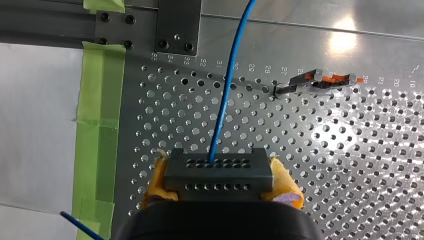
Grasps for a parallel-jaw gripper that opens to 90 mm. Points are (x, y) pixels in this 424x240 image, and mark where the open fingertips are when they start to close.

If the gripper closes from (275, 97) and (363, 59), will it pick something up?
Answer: Yes

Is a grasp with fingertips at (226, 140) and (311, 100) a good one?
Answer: No

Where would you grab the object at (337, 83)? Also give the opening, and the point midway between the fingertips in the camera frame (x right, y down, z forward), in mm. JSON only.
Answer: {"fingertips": [[317, 100], [323, 62]], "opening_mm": 31, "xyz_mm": [86, -37, 242]}

